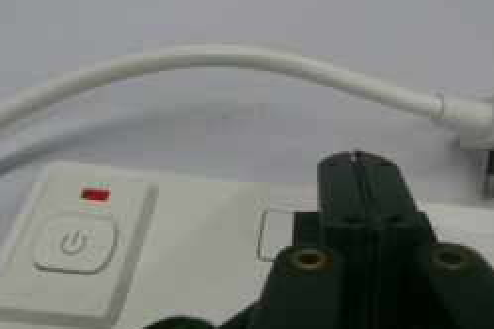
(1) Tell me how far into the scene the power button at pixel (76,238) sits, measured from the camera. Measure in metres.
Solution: ~0.103 m.
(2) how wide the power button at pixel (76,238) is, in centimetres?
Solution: ~1.8 cm.
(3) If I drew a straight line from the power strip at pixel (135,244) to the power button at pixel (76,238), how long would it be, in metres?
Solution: ~0.014 m.
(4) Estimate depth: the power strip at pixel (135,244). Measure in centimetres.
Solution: ~10.5 cm.
